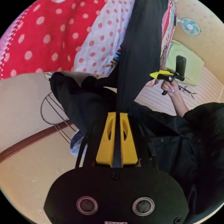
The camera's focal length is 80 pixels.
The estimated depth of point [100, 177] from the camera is 4.4 centimeters.
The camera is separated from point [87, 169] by 4.9 centimeters.
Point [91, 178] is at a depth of 4.3 centimeters.
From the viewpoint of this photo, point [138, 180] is 3.9 centimeters away.
